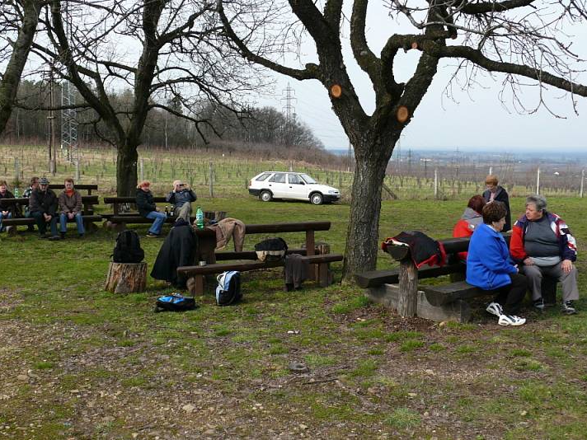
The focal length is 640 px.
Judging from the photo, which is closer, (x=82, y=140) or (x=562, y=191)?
(x=562, y=191)

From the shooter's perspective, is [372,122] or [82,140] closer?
[372,122]

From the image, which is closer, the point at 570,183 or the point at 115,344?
the point at 115,344

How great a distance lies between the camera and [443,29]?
7220mm

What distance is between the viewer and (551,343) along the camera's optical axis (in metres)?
5.73

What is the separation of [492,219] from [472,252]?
1.25 ft

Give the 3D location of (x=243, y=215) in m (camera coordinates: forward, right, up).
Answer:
(18.38, -1.44, 0.13)

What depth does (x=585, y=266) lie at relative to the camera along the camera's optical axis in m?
9.89

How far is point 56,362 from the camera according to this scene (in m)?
5.56

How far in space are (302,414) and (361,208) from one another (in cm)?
400

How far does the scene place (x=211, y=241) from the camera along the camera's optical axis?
8.62 metres

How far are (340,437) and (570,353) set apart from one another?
249 cm

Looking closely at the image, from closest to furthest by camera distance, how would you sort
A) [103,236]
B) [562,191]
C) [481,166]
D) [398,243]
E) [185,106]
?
1. [398,243]
2. [103,236]
3. [185,106]
4. [562,191]
5. [481,166]

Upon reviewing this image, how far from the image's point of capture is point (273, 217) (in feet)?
58.9

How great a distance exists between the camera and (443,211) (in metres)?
20.8

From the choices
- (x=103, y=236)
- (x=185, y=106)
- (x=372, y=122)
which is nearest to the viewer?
(x=372, y=122)

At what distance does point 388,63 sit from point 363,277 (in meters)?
2.36

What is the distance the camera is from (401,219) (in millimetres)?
17899

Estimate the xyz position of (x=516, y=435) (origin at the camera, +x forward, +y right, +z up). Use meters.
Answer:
(3.99, 1.39, -1.34)

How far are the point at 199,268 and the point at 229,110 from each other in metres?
9.92

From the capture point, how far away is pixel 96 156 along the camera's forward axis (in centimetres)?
4748

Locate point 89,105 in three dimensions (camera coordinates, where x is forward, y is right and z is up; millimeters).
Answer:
(15797, -5057, 2850)

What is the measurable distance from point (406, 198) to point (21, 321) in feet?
69.3
